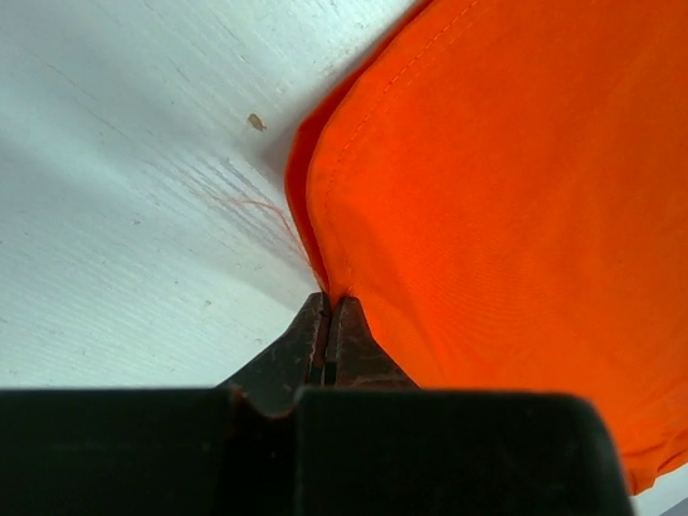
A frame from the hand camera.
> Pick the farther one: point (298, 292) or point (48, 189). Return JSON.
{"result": "point (298, 292)"}
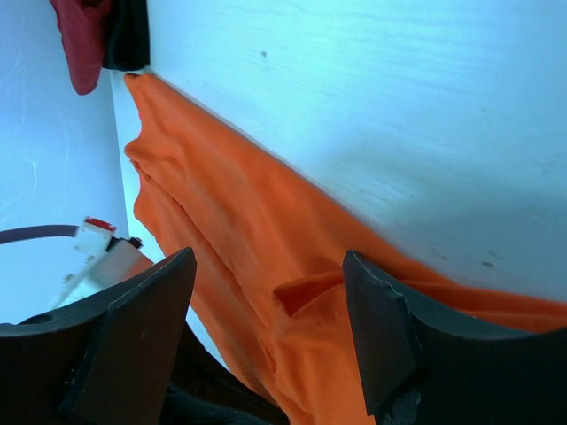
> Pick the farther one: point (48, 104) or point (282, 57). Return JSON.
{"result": "point (48, 104)"}
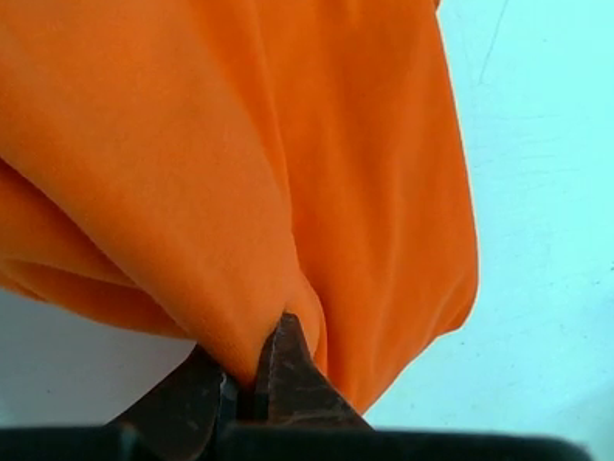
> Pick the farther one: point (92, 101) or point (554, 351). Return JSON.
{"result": "point (554, 351)"}
